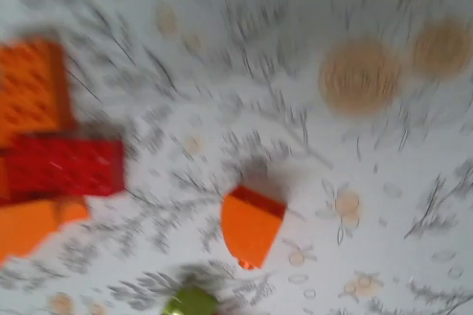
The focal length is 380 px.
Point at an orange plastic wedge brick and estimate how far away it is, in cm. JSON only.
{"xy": [252, 228], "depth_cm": 18.5}
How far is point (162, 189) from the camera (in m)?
0.223
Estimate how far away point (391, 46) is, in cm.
18.4
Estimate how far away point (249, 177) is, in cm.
21.1
